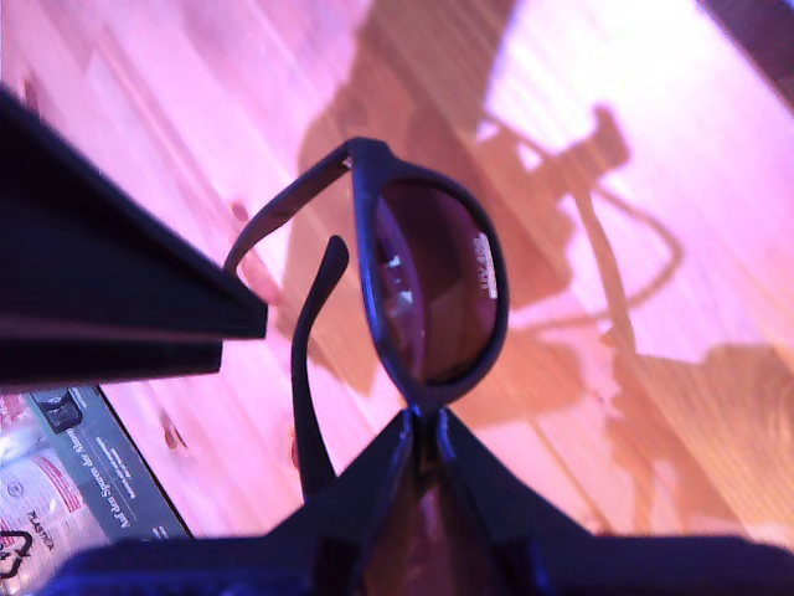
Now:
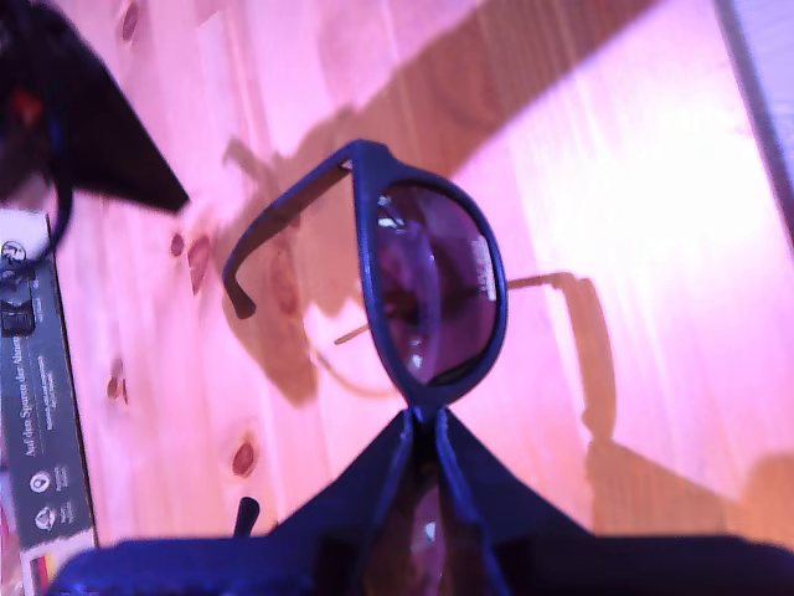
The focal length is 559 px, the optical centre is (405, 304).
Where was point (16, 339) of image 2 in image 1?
[70, 431]
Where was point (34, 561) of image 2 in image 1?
out of view
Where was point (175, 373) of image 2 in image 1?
[211, 402]
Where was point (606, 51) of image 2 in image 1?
out of view
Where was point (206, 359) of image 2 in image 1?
[230, 378]
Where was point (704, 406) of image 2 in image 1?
[687, 212]
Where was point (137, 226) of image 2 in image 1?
hidden
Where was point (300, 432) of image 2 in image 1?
[335, 409]
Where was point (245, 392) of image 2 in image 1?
[274, 394]
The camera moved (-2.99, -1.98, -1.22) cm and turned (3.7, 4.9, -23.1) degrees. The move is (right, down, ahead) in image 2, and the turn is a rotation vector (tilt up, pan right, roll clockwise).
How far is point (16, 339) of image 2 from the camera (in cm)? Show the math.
In image 1: (70, 431)
Lens distortion: small
With the camera's turn undone = (70, 431) rotated by (-3.7, -4.9, 23.1) degrees = (-34, 315)
Shift in x = -34 - 16 = -50 px
Pixels from centre = -34 - 405 = -439 px
Depth = (focal length * move right - pixels from centre * move ahead) / shift = (559 * (-2.99) - (-439) * (-1.22)) / (-50) = (-1671.41 - 535.58) / (-50) = -2206.99 / (-50) = 44.1 cm
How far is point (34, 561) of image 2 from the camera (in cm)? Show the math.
In image 1: out of view, so can't triangulate
Depth by eye ~ 40.6 cm
